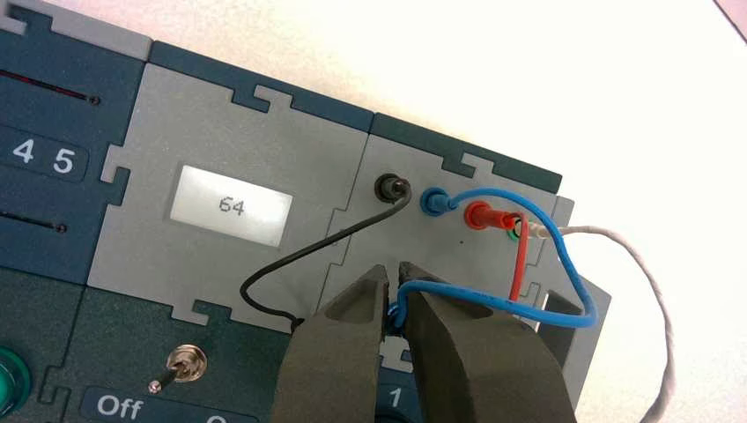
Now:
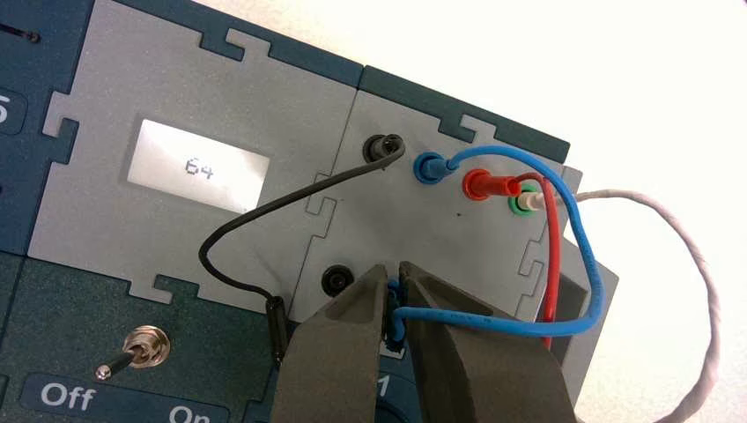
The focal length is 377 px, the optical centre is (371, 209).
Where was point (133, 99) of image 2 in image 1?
[175, 148]
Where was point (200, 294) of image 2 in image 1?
[232, 317]
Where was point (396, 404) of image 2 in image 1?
[407, 414]
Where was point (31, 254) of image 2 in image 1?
[90, 283]
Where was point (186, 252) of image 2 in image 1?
[220, 280]
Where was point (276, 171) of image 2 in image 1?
[298, 207]
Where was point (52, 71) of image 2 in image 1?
[109, 128]
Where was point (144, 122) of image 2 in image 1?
[185, 167]
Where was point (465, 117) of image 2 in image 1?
[466, 155]
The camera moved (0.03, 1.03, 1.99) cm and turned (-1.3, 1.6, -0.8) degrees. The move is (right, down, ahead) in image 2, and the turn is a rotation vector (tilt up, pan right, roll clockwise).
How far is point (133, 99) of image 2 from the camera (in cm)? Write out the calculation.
Same point in image 1: (175, 148)
Lens distortion: small
Corrected for the turn = (175, 148) rotated by (1.3, -1.6, 0.8) degrees = (162, 135)
Parallax in y = 135 - 99 = 36 px
Pixels from centre = 135 - 209 = -74 px
Depth = (focal length * move down - pixels from centre * move ahead) / parallax = (377 * 1.03 - (-74) * 1.99) / 36 = (388.31 - (-147.26)) / 36 = 535.57 / 36 = 14.9 cm
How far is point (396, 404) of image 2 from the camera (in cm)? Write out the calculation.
Same point in image 1: (407, 414)
Lens distortion: small
Corrected for the turn = (407, 414) rotated by (1.3, -1.6, 0.8) degrees = (393, 403)
Parallax in x = 393 - 396 = -3 px, too small to triangulate
Estimated depth ≈ 16.9 cm
